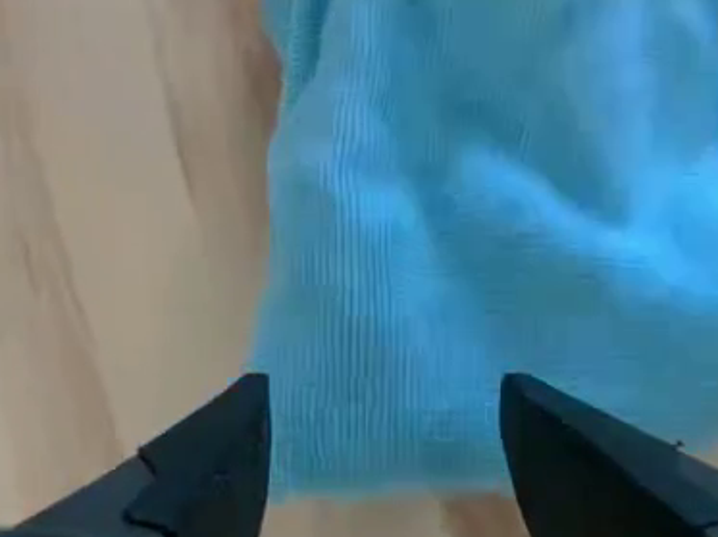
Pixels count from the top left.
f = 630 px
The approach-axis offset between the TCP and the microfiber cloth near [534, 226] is 3.6 cm.
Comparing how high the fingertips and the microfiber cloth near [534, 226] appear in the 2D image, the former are lower.
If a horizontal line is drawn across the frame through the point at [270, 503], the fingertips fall above it.
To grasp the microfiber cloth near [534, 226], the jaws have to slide right.
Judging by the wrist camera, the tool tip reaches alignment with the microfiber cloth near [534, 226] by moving up.
